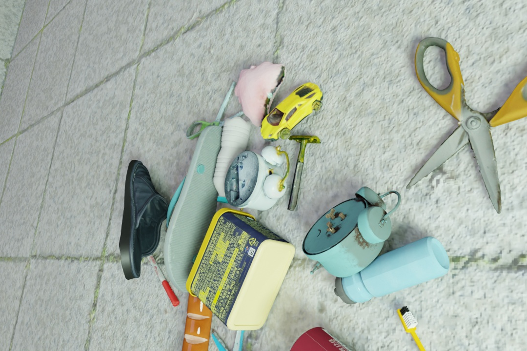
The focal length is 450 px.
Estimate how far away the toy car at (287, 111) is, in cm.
63.2
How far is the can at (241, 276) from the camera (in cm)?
61.5
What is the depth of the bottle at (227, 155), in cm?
71.3
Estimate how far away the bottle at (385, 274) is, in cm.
47.4
